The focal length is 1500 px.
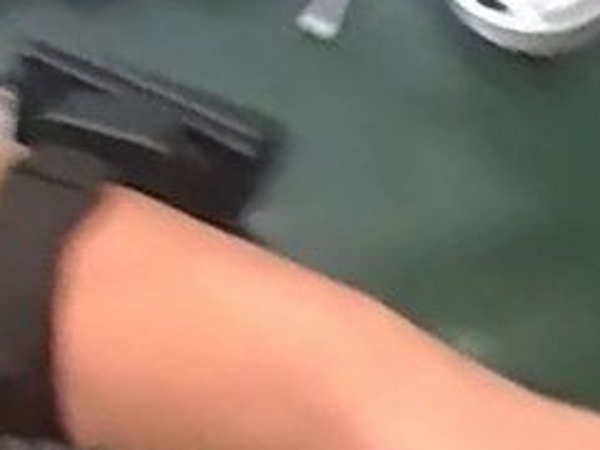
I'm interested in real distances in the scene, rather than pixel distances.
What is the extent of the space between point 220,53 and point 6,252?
143mm

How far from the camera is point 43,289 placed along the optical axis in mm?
331

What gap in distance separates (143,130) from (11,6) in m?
0.108

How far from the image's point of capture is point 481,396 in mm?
307

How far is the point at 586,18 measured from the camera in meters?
0.440

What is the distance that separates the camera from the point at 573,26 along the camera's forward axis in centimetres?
44.1

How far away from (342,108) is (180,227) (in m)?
0.114

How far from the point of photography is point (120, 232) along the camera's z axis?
34.1cm

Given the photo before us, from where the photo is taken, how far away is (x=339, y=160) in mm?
434

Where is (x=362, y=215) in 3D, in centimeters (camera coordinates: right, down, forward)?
(1.8, -0.3, 43.1)

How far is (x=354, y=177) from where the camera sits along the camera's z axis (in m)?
0.434

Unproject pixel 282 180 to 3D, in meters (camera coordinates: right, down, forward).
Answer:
(-0.005, -0.013, 0.423)

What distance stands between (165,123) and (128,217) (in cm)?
3.3

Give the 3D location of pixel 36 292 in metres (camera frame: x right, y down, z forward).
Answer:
(-0.059, 0.015, 0.331)

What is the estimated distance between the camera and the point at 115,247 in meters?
0.338

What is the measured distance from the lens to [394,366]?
315 millimetres

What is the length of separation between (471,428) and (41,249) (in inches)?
4.04
